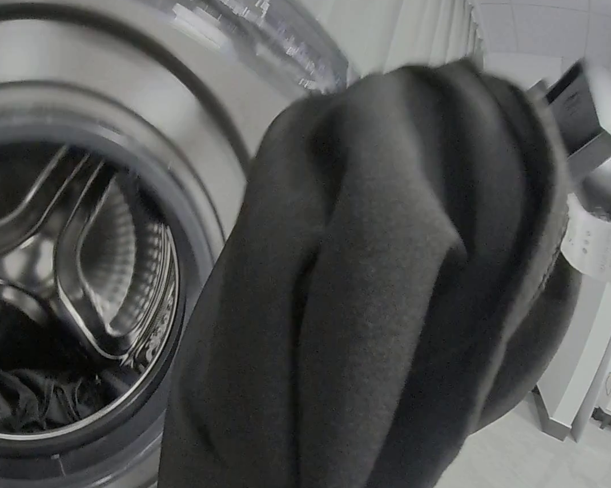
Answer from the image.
depth of the point at 128,253: 0.51 metres
depth of the point at 169,194: 0.24 metres
depth of the point at 71,201: 0.40 metres
